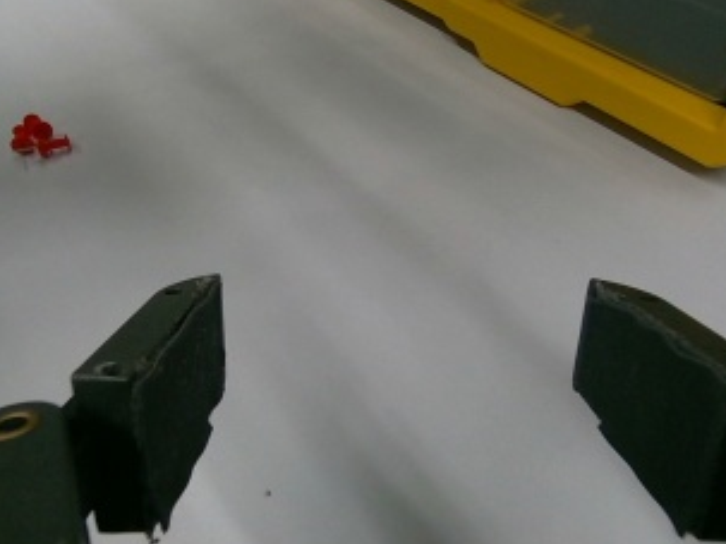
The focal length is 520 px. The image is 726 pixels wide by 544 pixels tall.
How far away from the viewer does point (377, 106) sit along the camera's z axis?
0.25 m

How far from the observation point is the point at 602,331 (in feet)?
0.30

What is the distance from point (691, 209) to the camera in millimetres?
203

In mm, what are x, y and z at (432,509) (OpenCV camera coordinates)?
(19, 65, 143)

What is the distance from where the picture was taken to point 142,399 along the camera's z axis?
64 millimetres

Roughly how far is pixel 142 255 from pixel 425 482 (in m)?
0.13

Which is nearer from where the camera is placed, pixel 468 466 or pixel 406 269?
pixel 468 466

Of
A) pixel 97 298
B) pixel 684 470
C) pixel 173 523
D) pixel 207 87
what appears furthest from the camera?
pixel 207 87

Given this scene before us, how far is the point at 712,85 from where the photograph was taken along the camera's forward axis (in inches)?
7.99

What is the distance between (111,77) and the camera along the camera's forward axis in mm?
268

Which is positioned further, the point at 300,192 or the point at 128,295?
the point at 300,192

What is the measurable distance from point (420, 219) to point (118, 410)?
155 mm

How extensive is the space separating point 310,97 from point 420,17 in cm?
9.1

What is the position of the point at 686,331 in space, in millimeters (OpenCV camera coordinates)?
(48, 9, 78)

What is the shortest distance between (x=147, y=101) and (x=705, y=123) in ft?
0.81

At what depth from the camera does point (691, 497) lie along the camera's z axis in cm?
7.2

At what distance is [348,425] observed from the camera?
0.16 m

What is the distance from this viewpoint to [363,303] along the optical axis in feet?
0.60

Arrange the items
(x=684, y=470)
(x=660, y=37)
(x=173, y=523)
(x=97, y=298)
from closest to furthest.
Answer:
1. (x=684, y=470)
2. (x=173, y=523)
3. (x=97, y=298)
4. (x=660, y=37)

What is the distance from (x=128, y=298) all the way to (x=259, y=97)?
4.80 inches

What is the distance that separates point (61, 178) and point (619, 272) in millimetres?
231

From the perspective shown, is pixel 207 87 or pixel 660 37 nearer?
pixel 660 37

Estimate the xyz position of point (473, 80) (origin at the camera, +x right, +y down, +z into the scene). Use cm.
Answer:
(5.4, -9.4, 25.7)
